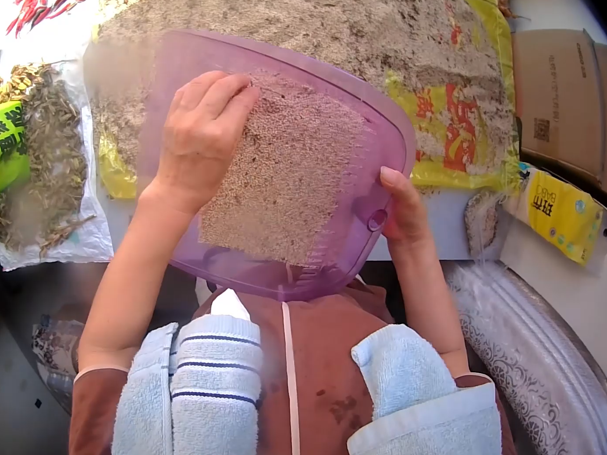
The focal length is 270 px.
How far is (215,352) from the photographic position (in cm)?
16.1

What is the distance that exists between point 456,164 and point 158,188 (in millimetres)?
609

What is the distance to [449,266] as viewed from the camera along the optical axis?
2.405 feet

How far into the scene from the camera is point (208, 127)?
7.36 inches

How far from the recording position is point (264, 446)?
0.126 m

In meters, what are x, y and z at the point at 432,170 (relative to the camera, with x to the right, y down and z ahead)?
(0.290, -0.128, 0.545)

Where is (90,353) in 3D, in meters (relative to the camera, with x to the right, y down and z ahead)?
(-0.214, 0.129, 0.191)

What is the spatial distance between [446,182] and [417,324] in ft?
1.266

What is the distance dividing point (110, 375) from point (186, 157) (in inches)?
8.19

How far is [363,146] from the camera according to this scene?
0.276 meters

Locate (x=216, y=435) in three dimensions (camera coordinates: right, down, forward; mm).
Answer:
(-43, 117, 113)

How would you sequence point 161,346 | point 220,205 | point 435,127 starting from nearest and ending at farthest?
point 161,346 → point 220,205 → point 435,127

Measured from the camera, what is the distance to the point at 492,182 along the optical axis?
0.577 metres

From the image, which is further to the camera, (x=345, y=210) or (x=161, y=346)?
(x=345, y=210)

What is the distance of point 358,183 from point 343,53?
292mm

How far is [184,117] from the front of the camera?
0.185 meters

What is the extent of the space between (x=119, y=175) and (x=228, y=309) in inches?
14.89

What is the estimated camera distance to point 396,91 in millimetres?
474

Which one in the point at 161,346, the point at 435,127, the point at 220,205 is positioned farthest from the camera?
the point at 435,127

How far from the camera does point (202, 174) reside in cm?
20.3

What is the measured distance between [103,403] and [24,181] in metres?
0.582

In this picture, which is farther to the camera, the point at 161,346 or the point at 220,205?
the point at 220,205
